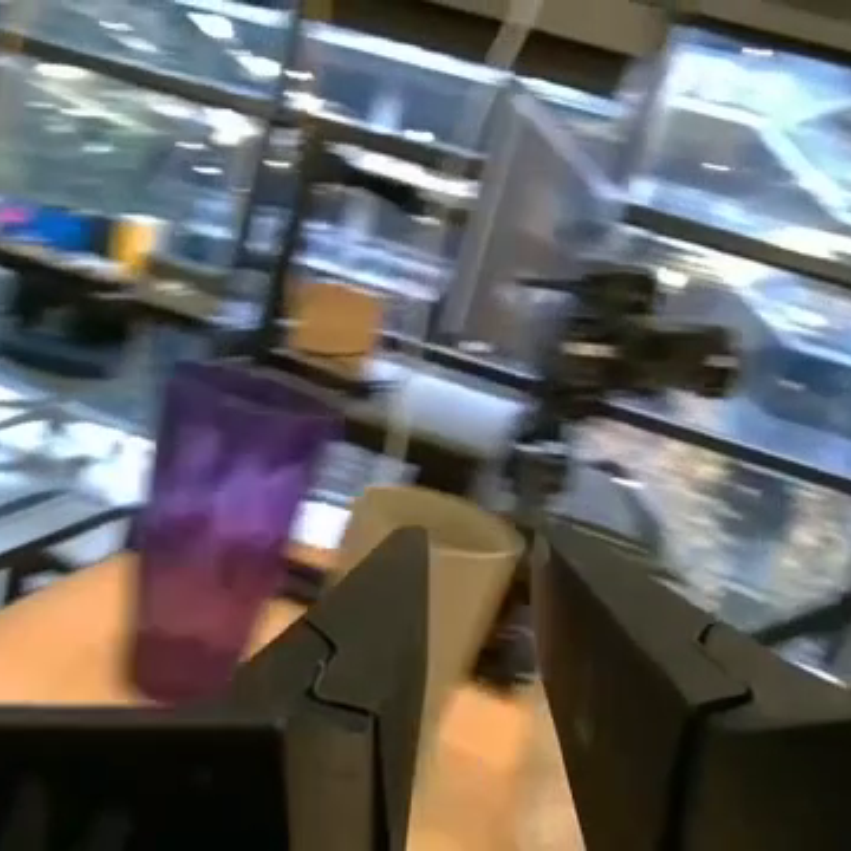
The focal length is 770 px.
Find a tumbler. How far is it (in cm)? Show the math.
Position in the image: (221, 533)
Edges: (140, 508), (284, 562)
Span in pixels = √((284 - 140)² + (562 - 508)²) = 154 px
Real span ≈ 7.1 cm
Distance = focal length · real span / span in pixels = 770 · 7.1 / 154 = 35.5 cm
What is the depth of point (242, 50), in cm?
330.4
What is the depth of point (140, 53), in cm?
335.7
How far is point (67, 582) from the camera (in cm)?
44.3
